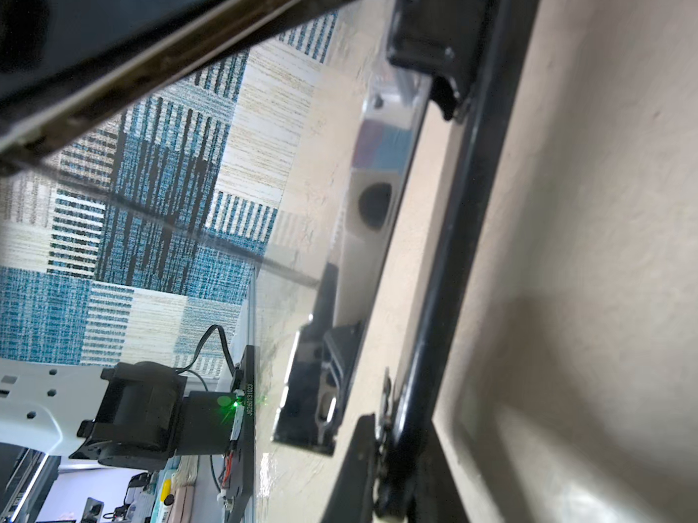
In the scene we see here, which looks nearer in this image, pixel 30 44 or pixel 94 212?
pixel 30 44

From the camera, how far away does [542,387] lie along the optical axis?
3.39 inches

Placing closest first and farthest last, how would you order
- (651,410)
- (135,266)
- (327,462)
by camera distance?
(651,410) < (327,462) < (135,266)

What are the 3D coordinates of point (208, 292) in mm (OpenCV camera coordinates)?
(-271, 55, 707)

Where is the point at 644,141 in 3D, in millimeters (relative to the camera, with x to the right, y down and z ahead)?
(69, -27, 69)

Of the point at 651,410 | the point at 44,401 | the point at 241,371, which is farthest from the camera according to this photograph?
the point at 241,371

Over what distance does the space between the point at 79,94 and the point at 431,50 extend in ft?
0.249

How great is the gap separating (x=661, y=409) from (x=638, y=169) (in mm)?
49

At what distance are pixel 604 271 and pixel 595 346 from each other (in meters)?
0.017

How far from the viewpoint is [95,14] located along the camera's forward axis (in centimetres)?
7.1

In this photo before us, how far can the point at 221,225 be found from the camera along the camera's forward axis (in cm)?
65.4

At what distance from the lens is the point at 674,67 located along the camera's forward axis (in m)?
0.065

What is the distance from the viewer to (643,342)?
0.213ft

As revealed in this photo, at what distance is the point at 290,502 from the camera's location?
24.4 centimetres

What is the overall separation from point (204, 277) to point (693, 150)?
0.722m

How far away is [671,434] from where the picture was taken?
0.193ft

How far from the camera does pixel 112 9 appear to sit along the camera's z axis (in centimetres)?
7.0

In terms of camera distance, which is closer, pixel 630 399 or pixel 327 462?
pixel 630 399

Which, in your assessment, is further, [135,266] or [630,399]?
[135,266]

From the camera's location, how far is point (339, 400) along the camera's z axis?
0.315ft

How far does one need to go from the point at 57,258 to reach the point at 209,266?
22.3cm

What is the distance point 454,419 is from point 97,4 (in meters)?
0.138

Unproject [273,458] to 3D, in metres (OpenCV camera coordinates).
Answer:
(-0.061, 0.155, 0.300)
